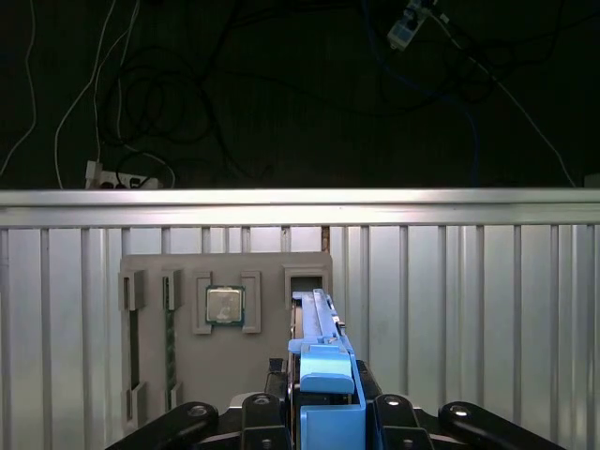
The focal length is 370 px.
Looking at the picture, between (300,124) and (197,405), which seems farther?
(300,124)

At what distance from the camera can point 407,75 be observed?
1.204 metres

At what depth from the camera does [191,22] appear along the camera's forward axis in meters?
1.186

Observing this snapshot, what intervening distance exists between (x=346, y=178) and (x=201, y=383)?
0.939m

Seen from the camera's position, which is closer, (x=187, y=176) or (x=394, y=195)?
(x=394, y=195)

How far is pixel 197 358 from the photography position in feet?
1.181

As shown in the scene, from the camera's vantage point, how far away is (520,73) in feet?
3.982

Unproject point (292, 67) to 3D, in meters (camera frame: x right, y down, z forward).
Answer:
(-0.026, -0.524, 1.194)

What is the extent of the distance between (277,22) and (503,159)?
0.868m

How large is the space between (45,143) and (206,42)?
621mm

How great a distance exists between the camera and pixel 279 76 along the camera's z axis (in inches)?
47.02

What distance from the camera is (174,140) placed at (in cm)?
119.7

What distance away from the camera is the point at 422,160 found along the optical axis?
1.214 meters

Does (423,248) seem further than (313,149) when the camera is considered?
No

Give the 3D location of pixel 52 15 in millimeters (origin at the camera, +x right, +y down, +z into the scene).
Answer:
(-802, -694, 1187)

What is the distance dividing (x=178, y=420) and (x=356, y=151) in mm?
1171

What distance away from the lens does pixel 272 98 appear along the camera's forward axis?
1196 millimetres

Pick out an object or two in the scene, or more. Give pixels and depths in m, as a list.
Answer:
- ribbed metal desk (469, 309): 0.379 m
- processor chip (225, 305): 0.349 m
- grey tray (268, 272): 0.362 m
- blue side rail (327, 370): 0.123 m
